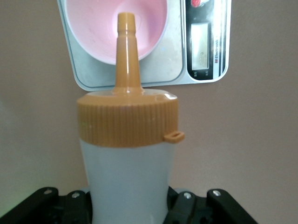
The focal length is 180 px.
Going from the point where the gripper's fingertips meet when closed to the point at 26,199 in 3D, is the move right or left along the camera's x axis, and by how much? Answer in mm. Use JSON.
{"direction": "left", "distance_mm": 54}

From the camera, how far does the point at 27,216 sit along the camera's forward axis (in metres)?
0.085

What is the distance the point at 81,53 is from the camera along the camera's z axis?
228mm

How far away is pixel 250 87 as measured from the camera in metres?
0.252

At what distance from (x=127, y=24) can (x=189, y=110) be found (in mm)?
199

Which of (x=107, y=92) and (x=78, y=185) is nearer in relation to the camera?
(x=107, y=92)

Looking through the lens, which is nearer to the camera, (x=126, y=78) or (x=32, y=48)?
(x=126, y=78)

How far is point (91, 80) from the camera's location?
239 mm

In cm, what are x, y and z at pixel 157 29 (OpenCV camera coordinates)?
(0.9, -9.1, 19.7)

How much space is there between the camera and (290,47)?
0.230 metres

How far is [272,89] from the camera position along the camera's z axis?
0.820ft

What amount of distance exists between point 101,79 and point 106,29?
0.070 meters

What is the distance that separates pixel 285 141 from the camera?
0.891ft

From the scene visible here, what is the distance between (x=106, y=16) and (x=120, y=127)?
0.158 m

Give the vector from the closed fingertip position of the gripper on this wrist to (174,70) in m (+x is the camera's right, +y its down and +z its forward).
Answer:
(0.041, -0.112, 0.059)

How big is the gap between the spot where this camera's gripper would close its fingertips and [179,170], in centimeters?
16.3

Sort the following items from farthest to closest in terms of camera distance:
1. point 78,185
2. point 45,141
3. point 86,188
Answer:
point 78,185 → point 45,141 → point 86,188

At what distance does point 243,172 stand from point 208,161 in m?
0.061

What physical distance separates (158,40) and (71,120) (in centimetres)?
20.6

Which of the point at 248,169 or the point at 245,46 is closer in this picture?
the point at 245,46

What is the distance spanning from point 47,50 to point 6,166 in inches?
9.86

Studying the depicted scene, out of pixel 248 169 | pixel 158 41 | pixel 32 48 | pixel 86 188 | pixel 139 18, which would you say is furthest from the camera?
pixel 248 169

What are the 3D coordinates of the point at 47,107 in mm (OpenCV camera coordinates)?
(-172, -10, 299)

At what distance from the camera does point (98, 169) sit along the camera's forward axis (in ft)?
0.268

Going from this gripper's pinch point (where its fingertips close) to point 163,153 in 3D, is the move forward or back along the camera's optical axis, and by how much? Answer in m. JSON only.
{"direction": "back", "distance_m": 0.055}

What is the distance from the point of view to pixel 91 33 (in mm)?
159

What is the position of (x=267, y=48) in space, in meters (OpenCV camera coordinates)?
(0.154, -0.084, 0.234)
